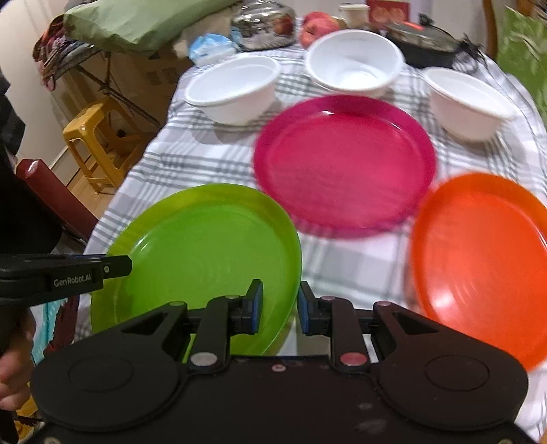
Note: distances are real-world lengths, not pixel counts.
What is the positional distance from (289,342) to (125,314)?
136 millimetres

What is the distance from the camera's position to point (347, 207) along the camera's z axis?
0.229 m

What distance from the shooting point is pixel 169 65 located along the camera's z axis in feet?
2.030

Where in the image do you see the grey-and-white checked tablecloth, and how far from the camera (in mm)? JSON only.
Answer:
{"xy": [356, 253], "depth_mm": 206}

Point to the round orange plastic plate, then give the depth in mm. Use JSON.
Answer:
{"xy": [479, 263], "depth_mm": 174}

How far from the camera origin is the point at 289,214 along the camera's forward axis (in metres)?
0.236

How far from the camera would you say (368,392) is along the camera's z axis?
0.044 meters

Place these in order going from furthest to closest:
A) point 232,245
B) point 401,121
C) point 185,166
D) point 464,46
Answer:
point 464,46 > point 185,166 > point 401,121 > point 232,245

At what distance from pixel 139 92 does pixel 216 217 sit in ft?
4.939

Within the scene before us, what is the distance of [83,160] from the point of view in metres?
1.246

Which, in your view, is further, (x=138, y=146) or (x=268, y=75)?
(x=138, y=146)

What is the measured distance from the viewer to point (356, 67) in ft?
1.091

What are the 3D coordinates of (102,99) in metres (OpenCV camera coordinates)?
(-0.957, -0.672, 0.994)

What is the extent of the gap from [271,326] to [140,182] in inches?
10.95

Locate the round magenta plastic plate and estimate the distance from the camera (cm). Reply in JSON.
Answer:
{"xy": [345, 161], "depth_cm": 26.0}

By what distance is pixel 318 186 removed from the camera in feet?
0.813

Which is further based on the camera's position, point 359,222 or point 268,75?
point 268,75

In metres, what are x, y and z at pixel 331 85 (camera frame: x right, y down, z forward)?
(0.061, -0.171, 0.275)

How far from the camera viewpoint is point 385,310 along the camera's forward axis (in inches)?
3.27

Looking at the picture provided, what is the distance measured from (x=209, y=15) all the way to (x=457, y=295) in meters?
0.848
